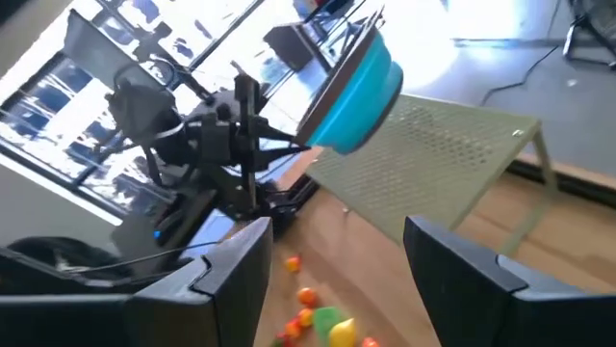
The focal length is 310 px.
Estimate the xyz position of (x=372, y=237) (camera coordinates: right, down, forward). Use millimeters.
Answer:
(117, 128, 617)

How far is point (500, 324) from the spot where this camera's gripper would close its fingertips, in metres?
0.056

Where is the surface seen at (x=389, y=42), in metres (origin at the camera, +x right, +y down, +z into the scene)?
(0.735, -1.274, 3.028)

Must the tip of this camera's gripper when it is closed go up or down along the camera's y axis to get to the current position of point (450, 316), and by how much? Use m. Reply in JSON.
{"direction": "down", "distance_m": 0.017}

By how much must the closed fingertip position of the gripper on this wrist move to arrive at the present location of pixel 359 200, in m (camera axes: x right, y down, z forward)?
(0.060, 0.024, 0.373)

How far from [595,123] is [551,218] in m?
1.336

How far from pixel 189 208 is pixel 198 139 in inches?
28.48

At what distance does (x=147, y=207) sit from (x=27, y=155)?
2.768m

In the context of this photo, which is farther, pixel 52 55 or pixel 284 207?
pixel 52 55

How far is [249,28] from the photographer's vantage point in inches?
138.94

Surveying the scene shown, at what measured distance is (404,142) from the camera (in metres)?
0.500

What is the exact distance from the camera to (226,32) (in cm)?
346.3

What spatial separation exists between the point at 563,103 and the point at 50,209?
13.519 ft

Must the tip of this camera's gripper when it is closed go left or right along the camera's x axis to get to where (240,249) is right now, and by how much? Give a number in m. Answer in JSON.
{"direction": "left", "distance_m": 0.029}

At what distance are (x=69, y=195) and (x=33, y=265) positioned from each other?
10.592ft

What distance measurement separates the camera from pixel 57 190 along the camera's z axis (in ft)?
10.014

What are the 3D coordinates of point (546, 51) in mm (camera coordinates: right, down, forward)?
(1355, -710, 1793)

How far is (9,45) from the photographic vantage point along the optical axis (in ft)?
8.699

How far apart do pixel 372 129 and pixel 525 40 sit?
7.051ft

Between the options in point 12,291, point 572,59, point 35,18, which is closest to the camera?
point 12,291

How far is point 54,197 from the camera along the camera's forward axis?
2.986 metres

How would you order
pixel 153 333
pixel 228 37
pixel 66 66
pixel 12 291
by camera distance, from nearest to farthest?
pixel 153 333 → pixel 12 291 → pixel 66 66 → pixel 228 37

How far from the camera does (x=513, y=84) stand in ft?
5.871

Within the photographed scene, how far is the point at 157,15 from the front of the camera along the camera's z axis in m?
3.154

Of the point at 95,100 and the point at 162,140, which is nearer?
the point at 162,140

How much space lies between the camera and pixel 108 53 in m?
0.925

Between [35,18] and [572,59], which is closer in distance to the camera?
[572,59]
